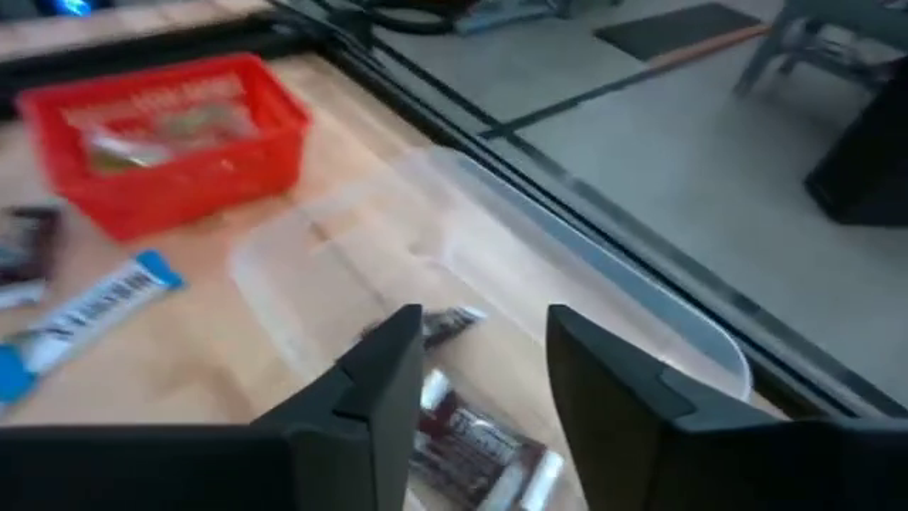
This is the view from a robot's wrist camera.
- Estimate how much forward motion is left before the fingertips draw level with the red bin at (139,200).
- 17.6 cm
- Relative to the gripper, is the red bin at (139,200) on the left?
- yes
